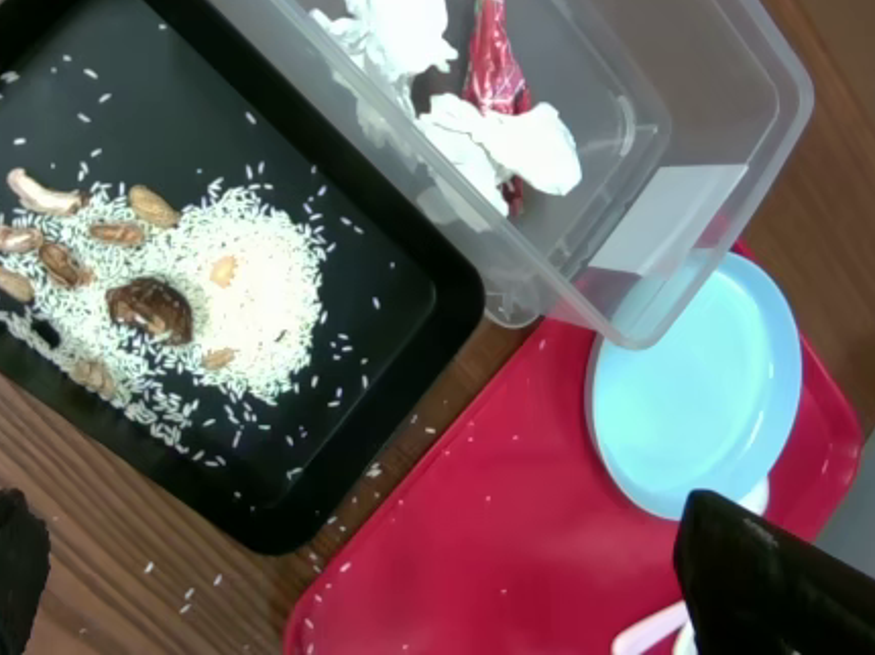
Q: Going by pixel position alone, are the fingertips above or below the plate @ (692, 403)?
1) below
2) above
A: 1
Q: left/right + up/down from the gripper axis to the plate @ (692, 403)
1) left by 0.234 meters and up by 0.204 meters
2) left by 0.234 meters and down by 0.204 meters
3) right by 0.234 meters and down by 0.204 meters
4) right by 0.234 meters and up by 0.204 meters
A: 3
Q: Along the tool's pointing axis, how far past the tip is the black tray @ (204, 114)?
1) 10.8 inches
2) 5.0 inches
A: 1
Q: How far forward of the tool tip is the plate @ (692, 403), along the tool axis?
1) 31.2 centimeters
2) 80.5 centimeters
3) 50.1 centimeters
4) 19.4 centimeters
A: 1
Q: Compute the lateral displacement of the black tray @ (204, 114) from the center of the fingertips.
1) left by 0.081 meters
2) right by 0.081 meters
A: 1
